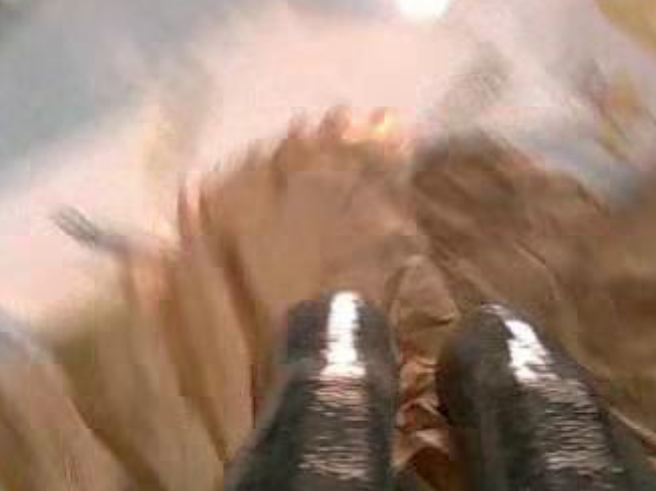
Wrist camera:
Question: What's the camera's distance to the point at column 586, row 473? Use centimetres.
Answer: Approximately 6.4 cm

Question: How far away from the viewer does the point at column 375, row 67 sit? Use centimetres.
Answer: Approximately 25.7 cm

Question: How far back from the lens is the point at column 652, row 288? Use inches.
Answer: Approximately 5.2 in

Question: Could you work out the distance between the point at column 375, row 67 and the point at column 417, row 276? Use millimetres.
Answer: Approximately 139 mm

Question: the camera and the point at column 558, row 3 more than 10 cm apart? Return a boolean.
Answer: True

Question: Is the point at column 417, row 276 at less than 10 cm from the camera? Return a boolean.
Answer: False

